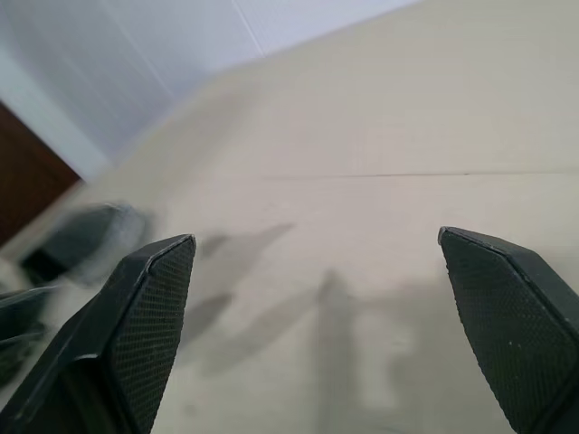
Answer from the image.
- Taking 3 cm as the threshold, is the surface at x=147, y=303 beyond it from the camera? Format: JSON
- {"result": true}
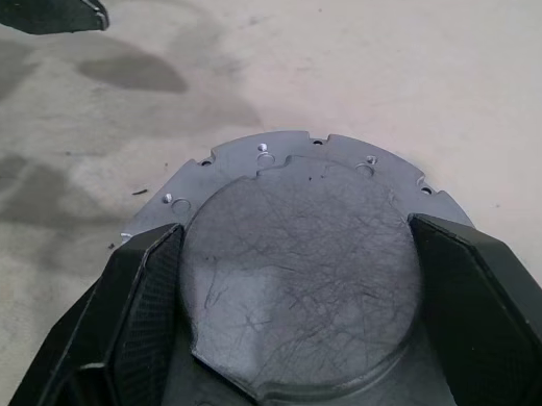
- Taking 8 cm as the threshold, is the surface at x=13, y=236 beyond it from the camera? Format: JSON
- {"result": true}
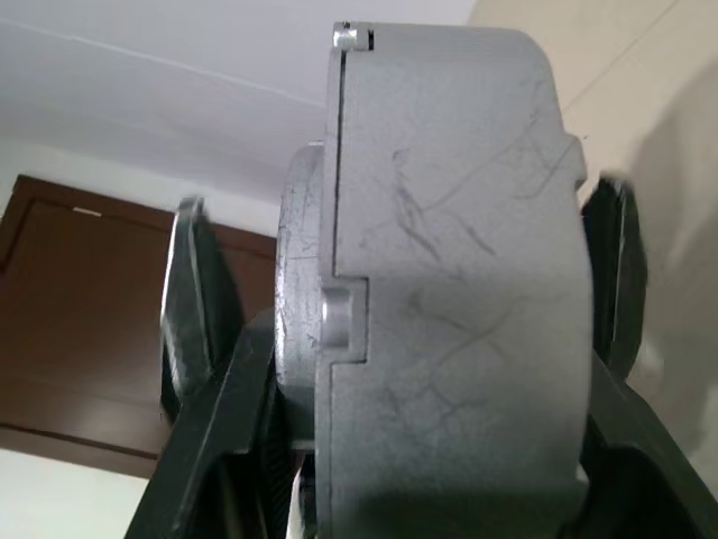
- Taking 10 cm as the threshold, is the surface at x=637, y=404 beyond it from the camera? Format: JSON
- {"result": false}
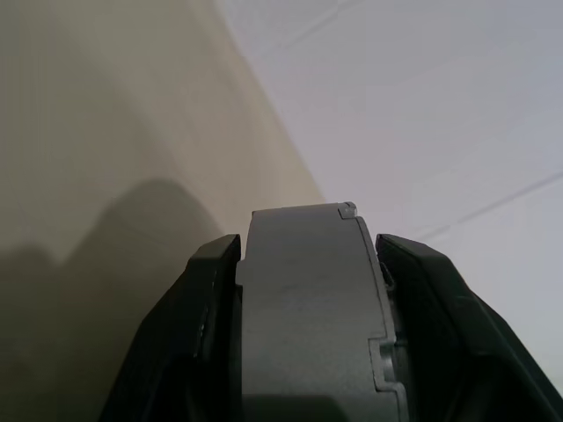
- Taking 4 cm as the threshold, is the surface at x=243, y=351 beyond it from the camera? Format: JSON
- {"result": true}
